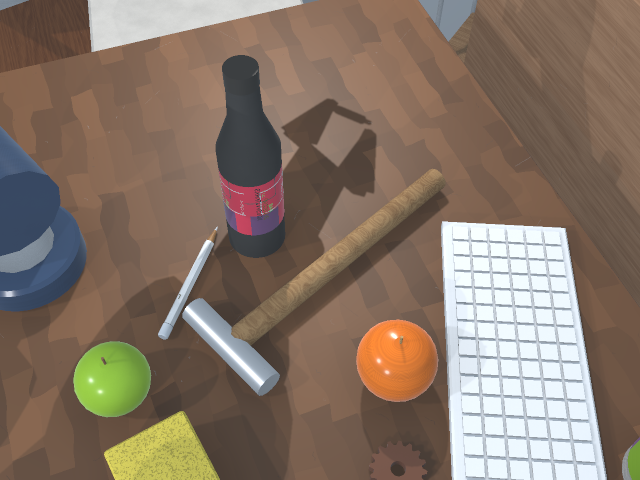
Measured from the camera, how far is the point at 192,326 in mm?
711

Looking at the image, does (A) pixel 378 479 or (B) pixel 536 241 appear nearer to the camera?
(A) pixel 378 479

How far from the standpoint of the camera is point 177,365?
2.309 feet

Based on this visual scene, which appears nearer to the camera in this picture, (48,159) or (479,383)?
(479,383)

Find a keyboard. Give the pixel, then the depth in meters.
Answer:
[516,357], 0.693 meters

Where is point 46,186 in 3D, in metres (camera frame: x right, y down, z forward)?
(-0.239, -0.047, 0.652)

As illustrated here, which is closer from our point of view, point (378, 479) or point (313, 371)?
point (378, 479)

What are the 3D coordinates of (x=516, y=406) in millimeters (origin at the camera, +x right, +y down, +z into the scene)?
(175, 148, 665)

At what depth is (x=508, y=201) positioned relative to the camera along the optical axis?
2.700 ft

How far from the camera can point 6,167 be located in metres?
0.621

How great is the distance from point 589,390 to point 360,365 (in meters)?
0.212

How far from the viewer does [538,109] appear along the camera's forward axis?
107.6 centimetres

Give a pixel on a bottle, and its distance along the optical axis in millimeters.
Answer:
[249, 164], 661 millimeters

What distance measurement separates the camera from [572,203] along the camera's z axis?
3.484 ft

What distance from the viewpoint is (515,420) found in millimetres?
657

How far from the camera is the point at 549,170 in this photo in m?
1.095

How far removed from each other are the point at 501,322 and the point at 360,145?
10.81 inches

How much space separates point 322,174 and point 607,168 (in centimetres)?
38.6

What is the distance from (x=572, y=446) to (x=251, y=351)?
0.968ft
